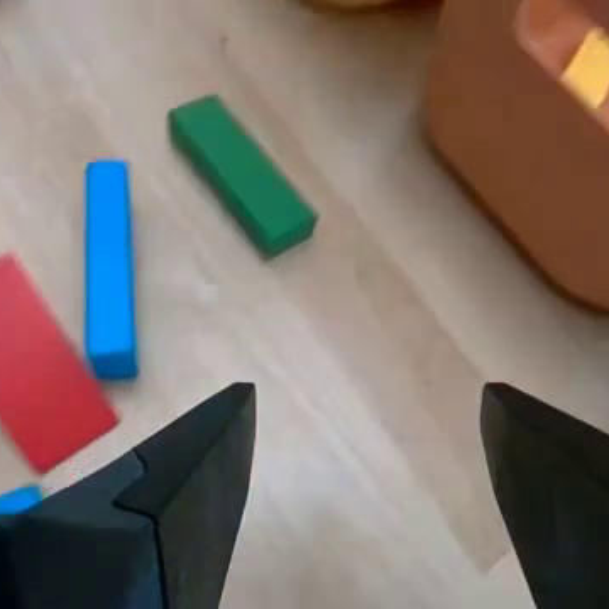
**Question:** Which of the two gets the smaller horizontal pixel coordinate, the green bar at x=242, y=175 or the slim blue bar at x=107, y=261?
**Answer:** the slim blue bar

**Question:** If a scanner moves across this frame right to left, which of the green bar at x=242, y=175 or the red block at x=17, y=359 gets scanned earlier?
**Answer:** the green bar

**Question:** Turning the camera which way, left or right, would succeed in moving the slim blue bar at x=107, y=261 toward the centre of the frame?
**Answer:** left

